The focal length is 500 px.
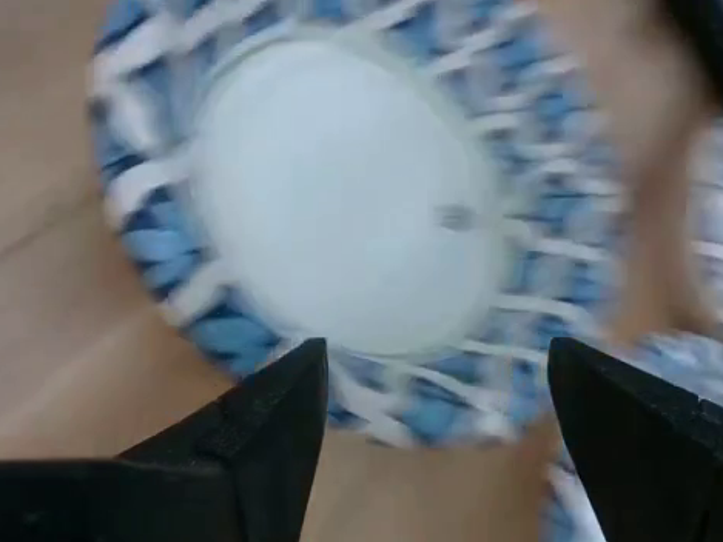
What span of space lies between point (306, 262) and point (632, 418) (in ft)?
0.410

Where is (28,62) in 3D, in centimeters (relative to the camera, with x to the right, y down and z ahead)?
(-9.8, -6.2, 15.4)

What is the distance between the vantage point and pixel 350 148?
0.197 m

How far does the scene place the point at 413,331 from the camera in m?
0.191

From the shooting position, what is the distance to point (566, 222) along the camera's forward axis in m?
0.205

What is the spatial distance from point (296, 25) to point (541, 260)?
5.22 inches

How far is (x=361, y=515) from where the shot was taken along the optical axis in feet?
0.554

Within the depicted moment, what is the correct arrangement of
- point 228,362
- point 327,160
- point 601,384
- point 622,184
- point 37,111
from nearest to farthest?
1. point 601,384
2. point 228,362
3. point 37,111
4. point 327,160
5. point 622,184

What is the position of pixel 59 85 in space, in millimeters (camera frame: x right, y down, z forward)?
(-91, -56, 156)

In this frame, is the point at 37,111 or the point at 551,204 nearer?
the point at 37,111

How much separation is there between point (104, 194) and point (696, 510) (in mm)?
162

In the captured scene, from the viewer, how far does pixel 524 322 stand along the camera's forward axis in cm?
18.8

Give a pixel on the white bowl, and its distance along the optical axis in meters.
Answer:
(344, 208), 0.191 meters

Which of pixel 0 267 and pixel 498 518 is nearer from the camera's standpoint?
pixel 0 267

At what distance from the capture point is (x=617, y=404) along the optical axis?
0.249 feet

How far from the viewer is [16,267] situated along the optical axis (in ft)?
0.463

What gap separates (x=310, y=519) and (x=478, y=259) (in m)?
0.121

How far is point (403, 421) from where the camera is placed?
140 millimetres
